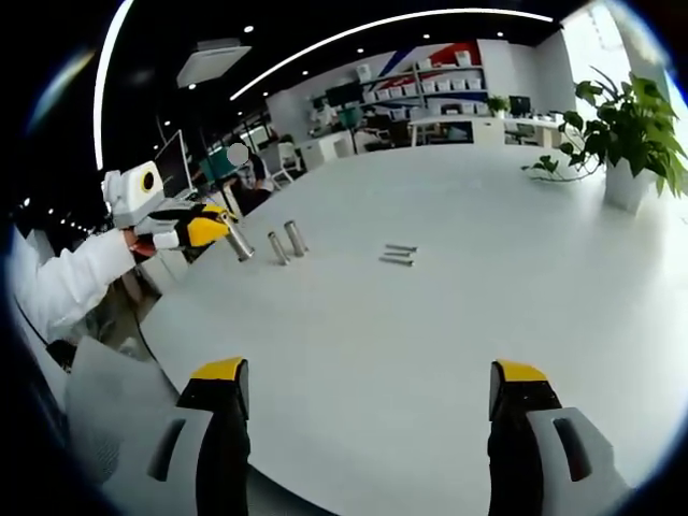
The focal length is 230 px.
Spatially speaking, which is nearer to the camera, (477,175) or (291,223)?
(291,223)

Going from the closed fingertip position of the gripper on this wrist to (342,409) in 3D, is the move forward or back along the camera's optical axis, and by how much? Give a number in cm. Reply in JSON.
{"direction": "forward", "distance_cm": 4.7}

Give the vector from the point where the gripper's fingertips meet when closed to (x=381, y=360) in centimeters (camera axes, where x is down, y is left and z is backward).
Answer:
(3.3, -1.8, -8.0)

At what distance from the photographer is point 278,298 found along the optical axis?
1.058 feet

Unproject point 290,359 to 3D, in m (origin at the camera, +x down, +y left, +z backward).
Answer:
(0.108, 0.075, -0.230)

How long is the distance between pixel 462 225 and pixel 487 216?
5.7 centimetres

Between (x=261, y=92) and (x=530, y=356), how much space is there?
6.785 metres

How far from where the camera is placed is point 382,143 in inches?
160.00

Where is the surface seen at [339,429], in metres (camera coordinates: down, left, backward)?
(0.142, 0.016, -0.157)

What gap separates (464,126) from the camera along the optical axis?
3.653 meters

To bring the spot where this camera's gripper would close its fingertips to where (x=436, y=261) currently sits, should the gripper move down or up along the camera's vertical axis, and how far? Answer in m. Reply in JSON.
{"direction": "up", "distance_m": 0.063}

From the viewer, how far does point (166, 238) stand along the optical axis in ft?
0.609

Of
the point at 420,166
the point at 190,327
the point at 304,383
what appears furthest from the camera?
the point at 420,166

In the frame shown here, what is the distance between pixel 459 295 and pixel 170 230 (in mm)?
338

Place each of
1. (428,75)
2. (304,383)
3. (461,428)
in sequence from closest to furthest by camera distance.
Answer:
1. (461,428)
2. (304,383)
3. (428,75)

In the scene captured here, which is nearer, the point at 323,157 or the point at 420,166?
the point at 420,166

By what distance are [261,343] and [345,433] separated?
159 mm

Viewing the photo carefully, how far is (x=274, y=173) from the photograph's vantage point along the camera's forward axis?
2.405 metres

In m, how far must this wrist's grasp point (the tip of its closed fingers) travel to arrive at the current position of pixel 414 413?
0.081

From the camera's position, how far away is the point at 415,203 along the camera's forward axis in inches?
17.96

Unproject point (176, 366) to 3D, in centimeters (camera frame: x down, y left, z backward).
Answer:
(16.3, 28.6, -24.7)

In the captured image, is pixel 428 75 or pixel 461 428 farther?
pixel 428 75

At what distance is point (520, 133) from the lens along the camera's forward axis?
2856mm

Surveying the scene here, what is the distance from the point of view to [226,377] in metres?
0.077

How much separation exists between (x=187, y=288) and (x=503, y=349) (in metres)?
0.611

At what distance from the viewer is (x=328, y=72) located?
415.2 centimetres

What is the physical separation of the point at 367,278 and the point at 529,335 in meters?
0.215
